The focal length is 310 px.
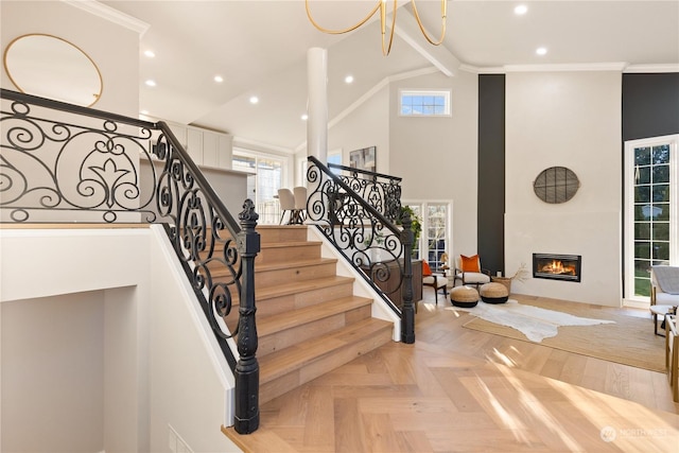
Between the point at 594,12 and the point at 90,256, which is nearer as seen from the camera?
the point at 90,256

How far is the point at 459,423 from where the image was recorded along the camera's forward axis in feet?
5.57

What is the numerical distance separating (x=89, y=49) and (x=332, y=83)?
5118mm

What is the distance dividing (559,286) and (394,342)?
5.62 m

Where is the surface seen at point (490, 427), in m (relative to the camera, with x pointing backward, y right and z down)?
(-1.67, 0.81, 1.07)

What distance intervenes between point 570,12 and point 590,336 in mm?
5056

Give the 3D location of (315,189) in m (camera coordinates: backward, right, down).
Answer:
(-3.96, -0.30, -0.47)

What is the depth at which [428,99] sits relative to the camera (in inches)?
300

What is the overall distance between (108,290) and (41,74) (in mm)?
2154

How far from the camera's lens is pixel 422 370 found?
2.27 m

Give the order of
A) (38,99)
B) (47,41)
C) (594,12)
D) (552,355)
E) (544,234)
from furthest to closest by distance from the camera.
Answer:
1. (544,234)
2. (594,12)
3. (552,355)
4. (47,41)
5. (38,99)

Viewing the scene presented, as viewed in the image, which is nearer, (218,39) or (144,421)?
(144,421)

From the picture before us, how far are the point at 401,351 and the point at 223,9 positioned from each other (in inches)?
152

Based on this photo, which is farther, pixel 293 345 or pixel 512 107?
pixel 512 107

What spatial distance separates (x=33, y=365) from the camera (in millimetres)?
2650

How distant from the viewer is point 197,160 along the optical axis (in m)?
7.52

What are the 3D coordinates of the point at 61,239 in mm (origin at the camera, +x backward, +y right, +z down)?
(-1911, -1703, 78)

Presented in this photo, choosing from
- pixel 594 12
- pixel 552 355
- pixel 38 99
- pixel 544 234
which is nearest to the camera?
pixel 38 99

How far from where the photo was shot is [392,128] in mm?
7504

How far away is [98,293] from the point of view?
2750 mm

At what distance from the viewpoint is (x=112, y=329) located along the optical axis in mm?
2520

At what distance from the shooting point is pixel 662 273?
5090mm

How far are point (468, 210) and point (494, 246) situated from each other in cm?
103
